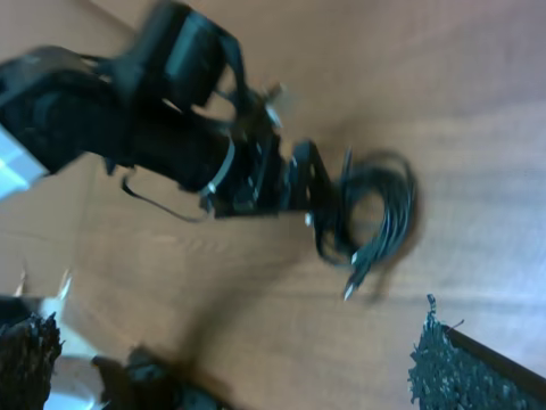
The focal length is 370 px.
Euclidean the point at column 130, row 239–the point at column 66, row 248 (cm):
29.8
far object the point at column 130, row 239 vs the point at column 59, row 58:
point at column 130, row 239
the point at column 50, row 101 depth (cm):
20.9
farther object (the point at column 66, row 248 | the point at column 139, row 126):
point at column 66, row 248
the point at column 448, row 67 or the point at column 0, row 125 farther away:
point at column 448, row 67
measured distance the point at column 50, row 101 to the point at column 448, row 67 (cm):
37.8
